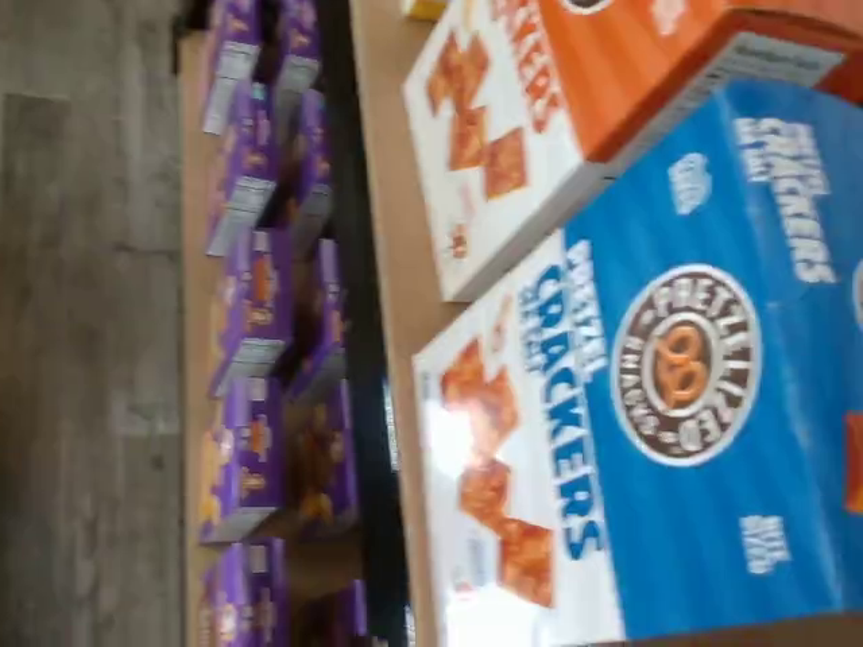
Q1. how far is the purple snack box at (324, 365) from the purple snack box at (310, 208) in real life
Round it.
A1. approx. 8 inches

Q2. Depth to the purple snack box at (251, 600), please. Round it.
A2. approx. 30 inches

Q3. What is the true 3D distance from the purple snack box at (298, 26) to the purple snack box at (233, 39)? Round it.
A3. approx. 3 inches

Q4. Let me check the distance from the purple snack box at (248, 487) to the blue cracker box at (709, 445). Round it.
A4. approx. 26 inches

